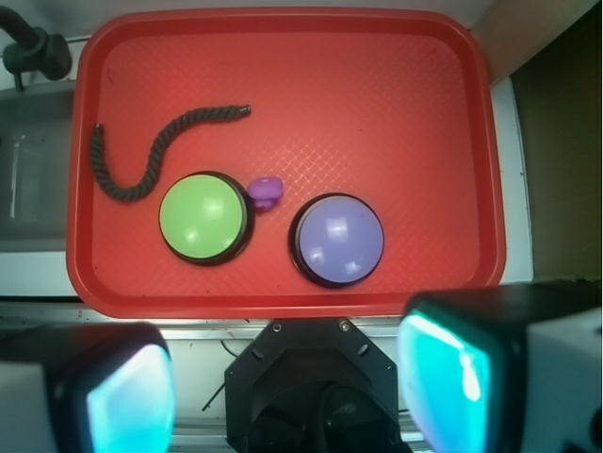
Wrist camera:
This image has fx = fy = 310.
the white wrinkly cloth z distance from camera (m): Not found
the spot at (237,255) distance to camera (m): 0.292
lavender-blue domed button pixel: (336,238)
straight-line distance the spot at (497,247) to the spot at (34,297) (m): 0.458
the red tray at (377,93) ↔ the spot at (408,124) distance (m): 0.044
